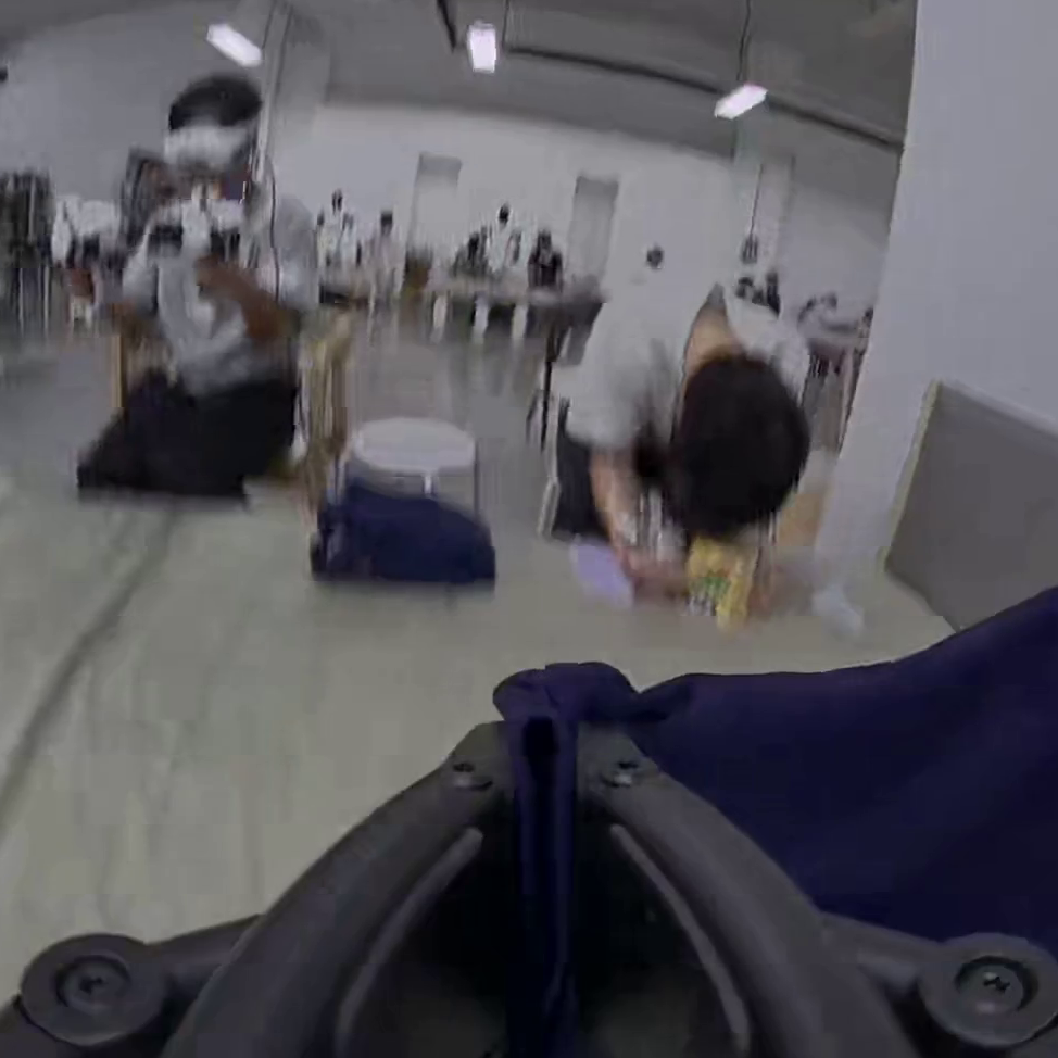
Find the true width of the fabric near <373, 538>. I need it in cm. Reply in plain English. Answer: Somewhere near 12.9 centimeters.
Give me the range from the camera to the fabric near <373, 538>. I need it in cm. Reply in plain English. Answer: About 81.7 centimeters from the camera.
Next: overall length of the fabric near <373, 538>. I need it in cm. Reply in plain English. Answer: That's around 24.4 centimeters.
